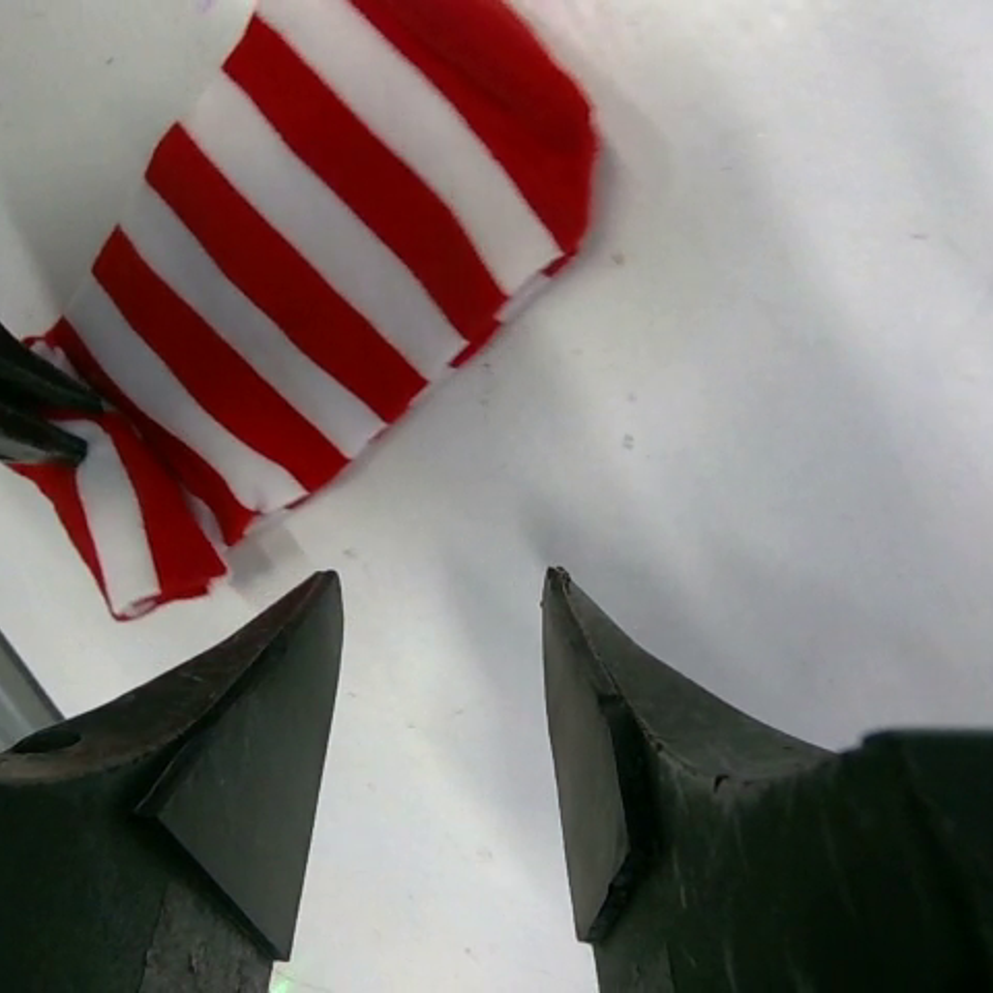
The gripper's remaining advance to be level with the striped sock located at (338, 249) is 8 cm.
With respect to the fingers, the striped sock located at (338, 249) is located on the left.
